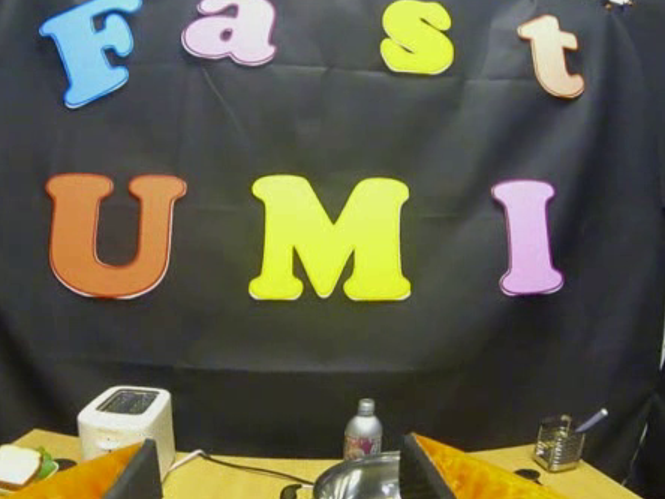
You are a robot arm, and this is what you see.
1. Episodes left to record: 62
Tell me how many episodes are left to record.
There are 62 episodes left to record.
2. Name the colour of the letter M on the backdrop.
The letter M is yellow.
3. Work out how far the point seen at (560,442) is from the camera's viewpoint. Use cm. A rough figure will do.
78
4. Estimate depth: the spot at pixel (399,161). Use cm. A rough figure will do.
109
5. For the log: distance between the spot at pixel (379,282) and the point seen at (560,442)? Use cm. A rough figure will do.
55
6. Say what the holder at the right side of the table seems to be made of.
It seems to be made of metal wire or mesh.
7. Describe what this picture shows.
Colourful letters spelling "Fast UMI" hang on a black cloth behind a wooden table that holds a white toaster, a silvery bottle, a shiny metal object, a wire mesh holder and some bread, with orange gripper fingers in the foreground.
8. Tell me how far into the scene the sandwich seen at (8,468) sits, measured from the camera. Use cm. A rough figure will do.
55
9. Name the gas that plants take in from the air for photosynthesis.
Plants take in carbon dioxide for photosynthesis.
